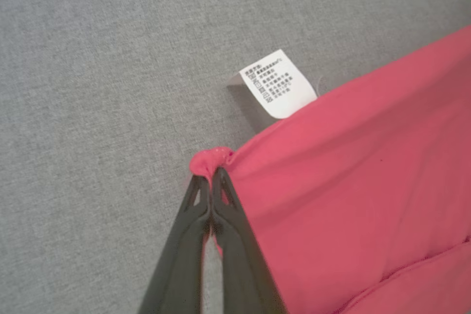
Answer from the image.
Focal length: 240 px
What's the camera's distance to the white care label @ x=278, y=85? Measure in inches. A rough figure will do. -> ~5 inches
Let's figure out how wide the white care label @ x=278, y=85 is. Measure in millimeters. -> ~28 millimeters
